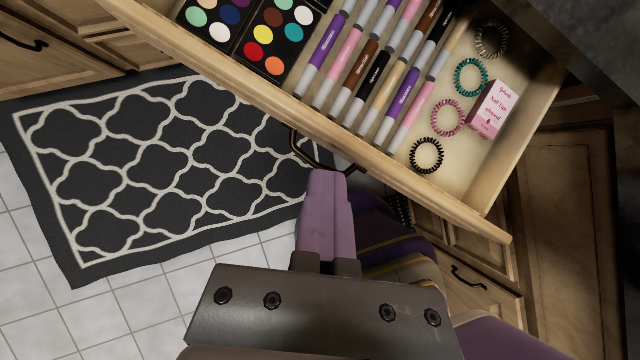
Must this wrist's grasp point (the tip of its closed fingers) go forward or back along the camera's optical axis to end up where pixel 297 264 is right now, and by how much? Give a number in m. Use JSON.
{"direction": "back", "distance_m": 0.053}

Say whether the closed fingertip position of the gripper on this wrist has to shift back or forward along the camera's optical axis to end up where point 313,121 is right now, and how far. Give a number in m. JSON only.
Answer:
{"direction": "forward", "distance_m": 0.115}

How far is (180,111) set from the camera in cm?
87.3

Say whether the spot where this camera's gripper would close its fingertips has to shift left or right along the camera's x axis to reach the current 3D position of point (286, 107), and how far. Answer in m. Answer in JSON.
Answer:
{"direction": "left", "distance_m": 0.039}

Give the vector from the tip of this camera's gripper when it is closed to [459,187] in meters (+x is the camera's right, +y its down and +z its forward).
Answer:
(0.229, 0.012, 0.247)

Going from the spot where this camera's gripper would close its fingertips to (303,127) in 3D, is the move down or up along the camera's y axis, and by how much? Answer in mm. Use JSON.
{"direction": "up", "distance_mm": 62}

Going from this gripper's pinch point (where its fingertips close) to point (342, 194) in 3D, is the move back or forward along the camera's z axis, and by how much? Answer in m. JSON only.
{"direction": "back", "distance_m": 0.020}

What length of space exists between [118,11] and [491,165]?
1.642 feet

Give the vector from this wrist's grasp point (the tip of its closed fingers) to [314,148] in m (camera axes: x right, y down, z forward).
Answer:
(-0.027, -0.136, 0.841)

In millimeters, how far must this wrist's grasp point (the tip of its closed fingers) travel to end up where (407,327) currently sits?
83

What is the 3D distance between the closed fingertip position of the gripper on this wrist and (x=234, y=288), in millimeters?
79

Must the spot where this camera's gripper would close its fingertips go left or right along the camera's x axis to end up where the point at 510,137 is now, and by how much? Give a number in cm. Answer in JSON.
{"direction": "right", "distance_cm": 29.4}

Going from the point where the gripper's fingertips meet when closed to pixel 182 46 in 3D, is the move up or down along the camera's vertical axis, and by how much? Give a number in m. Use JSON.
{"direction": "up", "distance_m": 0.129}

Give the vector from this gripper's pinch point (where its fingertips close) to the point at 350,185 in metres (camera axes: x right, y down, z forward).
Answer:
(0.124, 0.022, 0.811)

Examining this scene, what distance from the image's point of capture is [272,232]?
0.990 m

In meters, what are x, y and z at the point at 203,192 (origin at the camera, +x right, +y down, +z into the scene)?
(-0.474, 0.051, 0.920)

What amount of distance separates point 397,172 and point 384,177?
25mm

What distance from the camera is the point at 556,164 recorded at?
1.288 feet

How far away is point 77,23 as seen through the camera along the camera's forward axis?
496mm
